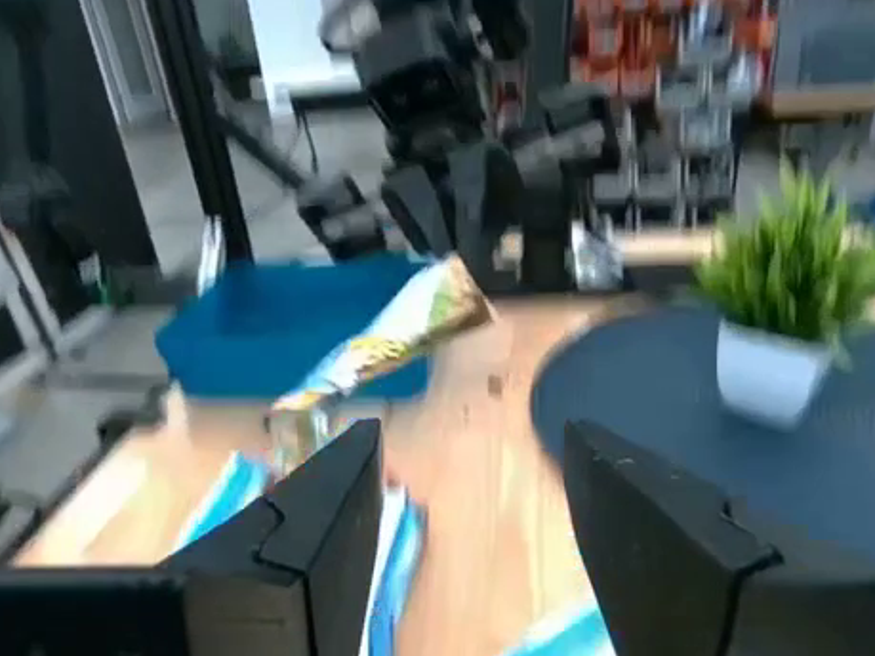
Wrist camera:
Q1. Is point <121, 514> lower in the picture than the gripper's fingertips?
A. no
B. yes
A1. B. yes

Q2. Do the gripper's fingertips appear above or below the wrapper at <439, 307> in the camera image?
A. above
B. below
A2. B. below

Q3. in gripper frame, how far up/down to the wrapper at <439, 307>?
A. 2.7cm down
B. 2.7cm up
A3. A. 2.7cm down

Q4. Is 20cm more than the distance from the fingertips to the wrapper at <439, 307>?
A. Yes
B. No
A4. A. Yes

